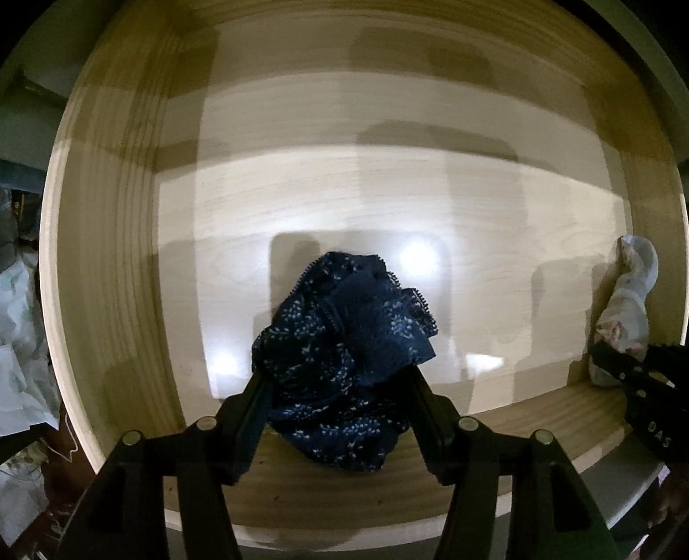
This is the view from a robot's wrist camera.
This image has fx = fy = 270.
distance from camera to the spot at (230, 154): 12.1 centimetres
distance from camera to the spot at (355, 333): 10.5 centimetres
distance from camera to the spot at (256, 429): 7.7 centimetres
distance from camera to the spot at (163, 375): 12.7 centimetres
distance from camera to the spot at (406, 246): 12.7 centimetres
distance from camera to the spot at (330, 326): 10.8 centimetres
